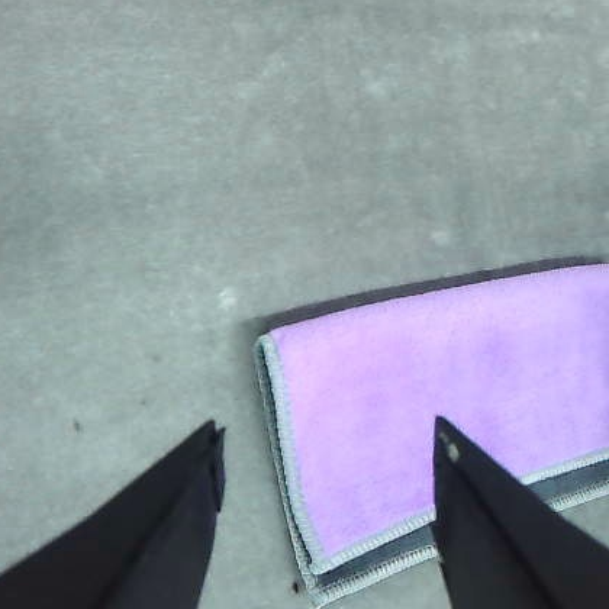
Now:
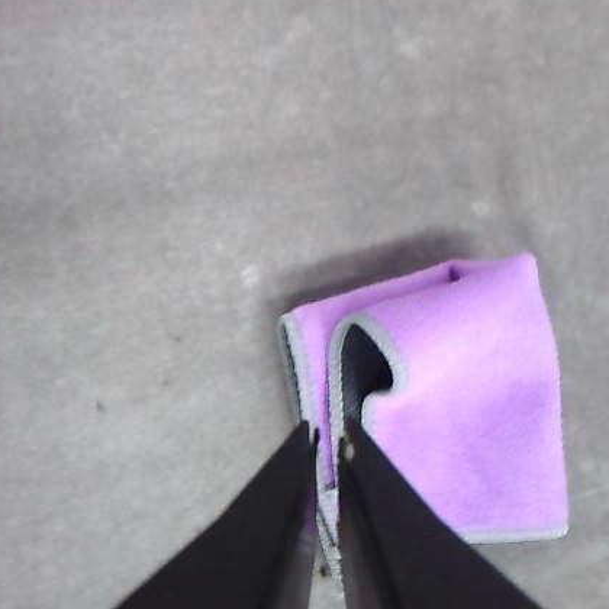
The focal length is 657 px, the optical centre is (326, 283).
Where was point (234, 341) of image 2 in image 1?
[211, 361]
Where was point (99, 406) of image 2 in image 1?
[76, 425]
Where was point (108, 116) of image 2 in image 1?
[90, 140]
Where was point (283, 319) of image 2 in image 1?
[260, 340]
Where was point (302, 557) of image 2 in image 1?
on the gripper
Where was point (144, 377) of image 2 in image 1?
[122, 396]
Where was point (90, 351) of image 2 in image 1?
[68, 370]
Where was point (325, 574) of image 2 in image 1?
[298, 590]
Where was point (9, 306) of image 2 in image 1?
out of view
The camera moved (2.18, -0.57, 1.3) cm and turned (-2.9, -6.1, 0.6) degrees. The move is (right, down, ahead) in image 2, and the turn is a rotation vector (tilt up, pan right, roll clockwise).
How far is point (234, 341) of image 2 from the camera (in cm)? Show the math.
Same point in image 1: (211, 361)
Lens distortion: small
Corrected for the turn = (211, 361) rotated by (2.9, 6.1, -0.6) degrees = (283, 327)
Shift in x = 283 - 234 = 49 px
Pixels from centre = 283 - 326 = -43 px
Depth = (focal length * move right - pixels from centre * move ahead) / shift = (657 * 2.18 - (-43) * 1.3) / 49 = (1432.26 - (-55.9)) / 49 = 1488.16 / 49 = 30.4 cm
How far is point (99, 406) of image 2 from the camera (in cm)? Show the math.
Same point in image 1: (76, 425)
Lens distortion: small
Corrected for the turn = (76, 425) rotated by (2.9, 6.1, -0.6) degrees = (156, 389)
Shift in x = 156 - 99 = 57 px
Pixels from centre = 156 - 326 = -170 px
Depth = (focal length * move right - pixels from centre * move ahead) / shift = (657 * 2.18 - (-170) * 1.3) / 57 = (1432.26 - (-221)) / 57 = 1653.26 / 57 = 29.0 cm
